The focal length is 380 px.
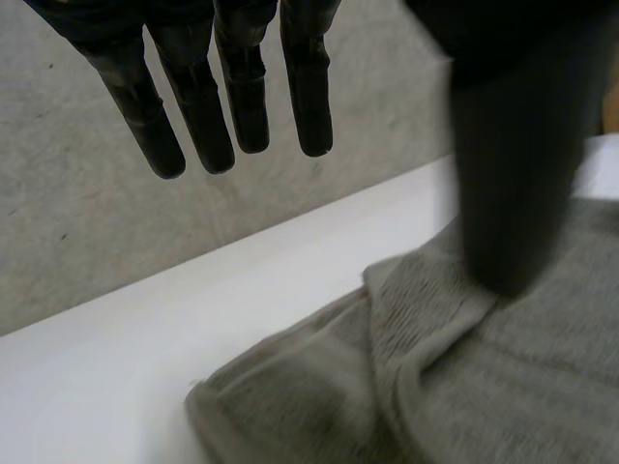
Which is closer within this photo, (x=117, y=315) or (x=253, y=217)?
(x=117, y=315)

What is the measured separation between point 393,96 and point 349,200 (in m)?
0.249

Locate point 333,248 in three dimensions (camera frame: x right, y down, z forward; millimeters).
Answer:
(29, 18, 485)

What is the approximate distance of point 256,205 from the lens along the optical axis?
2.187 feet

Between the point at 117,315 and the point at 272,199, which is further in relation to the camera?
the point at 272,199

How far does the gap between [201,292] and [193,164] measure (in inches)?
9.07

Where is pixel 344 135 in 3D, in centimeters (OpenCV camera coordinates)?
(6.6, -19.2, 73.3)

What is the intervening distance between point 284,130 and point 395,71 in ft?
0.921

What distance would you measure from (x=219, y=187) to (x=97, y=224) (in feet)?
0.622

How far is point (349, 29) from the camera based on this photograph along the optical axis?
2.313 ft

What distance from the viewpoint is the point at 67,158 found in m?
0.520

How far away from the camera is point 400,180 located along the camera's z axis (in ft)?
2.510

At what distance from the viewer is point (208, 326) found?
1.269 feet

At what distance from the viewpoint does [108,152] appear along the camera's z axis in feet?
1.785

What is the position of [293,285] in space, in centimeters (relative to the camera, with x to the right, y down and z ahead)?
(-1.8, 5.5, 41.3)

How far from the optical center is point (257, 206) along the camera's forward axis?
667 mm

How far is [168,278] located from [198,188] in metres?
0.152

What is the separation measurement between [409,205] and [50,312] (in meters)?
0.543

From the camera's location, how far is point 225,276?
50.0cm

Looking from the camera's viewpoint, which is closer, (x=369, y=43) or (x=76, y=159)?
(x=76, y=159)

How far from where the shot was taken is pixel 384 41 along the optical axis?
29.31 inches
